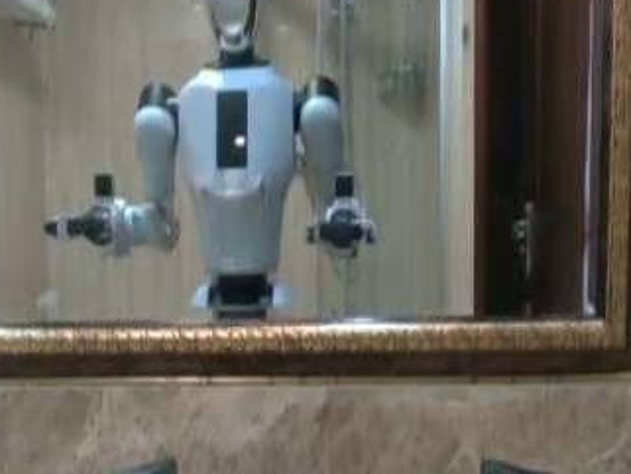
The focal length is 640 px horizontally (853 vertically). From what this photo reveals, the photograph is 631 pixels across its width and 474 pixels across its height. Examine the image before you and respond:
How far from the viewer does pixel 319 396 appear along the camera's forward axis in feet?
2.336

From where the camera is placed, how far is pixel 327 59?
228.3 cm

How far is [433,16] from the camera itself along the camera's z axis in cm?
219.2

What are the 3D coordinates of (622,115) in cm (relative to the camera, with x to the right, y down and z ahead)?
(33.6, -9.9, 71.3)

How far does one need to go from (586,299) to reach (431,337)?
0.180 metres

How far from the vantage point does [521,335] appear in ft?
2.260

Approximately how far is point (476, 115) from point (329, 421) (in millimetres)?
1045

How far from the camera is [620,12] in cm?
70.8

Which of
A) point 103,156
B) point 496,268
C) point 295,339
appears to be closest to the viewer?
point 295,339

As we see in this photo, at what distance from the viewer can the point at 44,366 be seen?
723 millimetres

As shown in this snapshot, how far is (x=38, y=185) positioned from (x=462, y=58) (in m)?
1.596

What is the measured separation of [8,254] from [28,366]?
1668 millimetres

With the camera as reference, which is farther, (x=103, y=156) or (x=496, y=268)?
(x=103, y=156)

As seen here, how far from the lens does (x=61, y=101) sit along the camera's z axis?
252.6 cm

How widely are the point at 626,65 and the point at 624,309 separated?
20.0 centimetres

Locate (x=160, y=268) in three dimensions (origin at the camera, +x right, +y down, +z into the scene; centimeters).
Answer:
(-61.0, 9.6, 248.3)

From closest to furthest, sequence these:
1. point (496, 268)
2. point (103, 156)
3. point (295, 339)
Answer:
point (295, 339) < point (496, 268) < point (103, 156)

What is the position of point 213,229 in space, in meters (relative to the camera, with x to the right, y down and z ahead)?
(-0.227, -0.011, 1.405)

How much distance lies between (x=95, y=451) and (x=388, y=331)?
1.168ft

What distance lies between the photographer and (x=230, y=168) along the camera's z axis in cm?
138.2

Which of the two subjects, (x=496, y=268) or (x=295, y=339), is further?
(x=496, y=268)

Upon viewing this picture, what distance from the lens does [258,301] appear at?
1.465 meters
